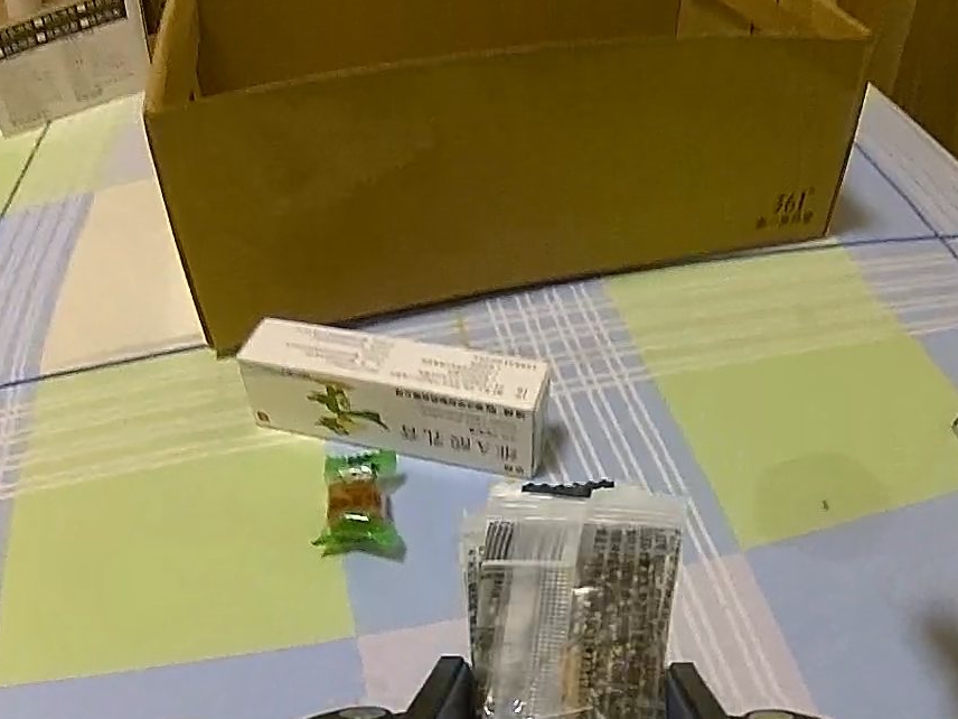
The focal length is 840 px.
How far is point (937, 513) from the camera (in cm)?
33.0
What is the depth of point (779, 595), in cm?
30.1
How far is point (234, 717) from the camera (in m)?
0.257
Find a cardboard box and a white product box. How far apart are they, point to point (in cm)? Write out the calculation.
Cardboard box: pixel (509, 101), depth ≈ 31.7 cm
White product box: pixel (447, 404), depth ≈ 31.1 cm
Offset in the image plane ≈ 12.8 cm
Depth offset = 31.7 − 31.1 = 0.6 cm
Straight-line distance = √(offset in the image plane² + depth offset²) = √(12.8² + 0.6²) = 12.8 cm
